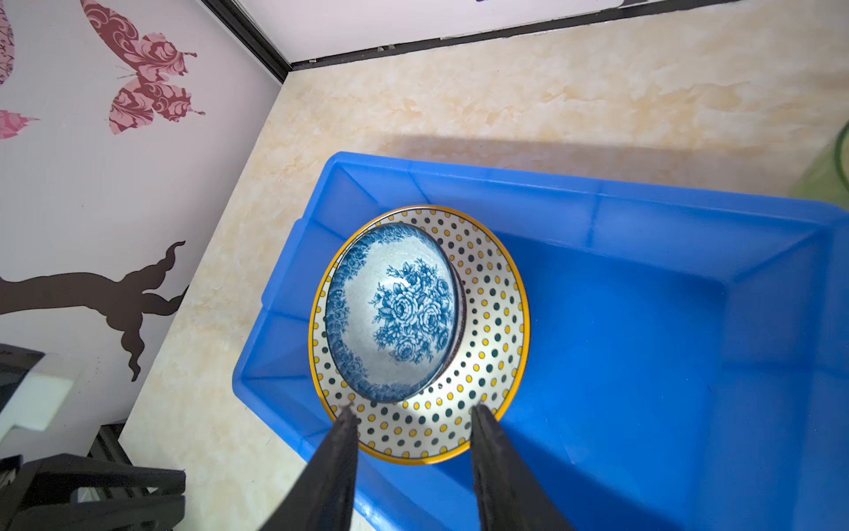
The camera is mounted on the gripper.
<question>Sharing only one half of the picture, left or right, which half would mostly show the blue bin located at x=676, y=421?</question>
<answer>Right</answer>
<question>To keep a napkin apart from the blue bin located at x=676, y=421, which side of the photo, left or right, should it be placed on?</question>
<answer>Left</answer>
